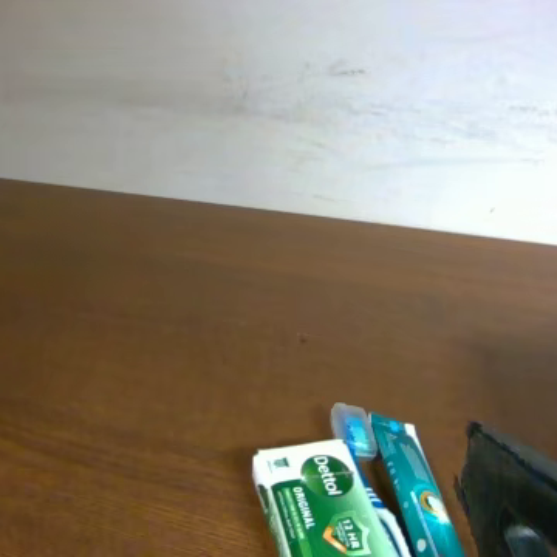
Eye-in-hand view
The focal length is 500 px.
How far forward of the tool tip is the teal toothpaste tube @ column 403, row 457, along the tool axis? Reply in plain English.
I'd say 14.5 cm.
Estimate how far the green Dettol soap box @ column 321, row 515 sits to the left or right of the gripper tips. Reply in plain English.
Should be 4.8 cm to the right.
What left-right and up-down translation of the end effector aligns it with the teal toothpaste tube @ column 403, row 457, leaving depth alone? Reply in plain English.
10.4 cm to the right and 14.9 cm down in the gripper frame.
Depth reading at the green Dettol soap box? Reply in plain English.
I'd say 24.4 cm.
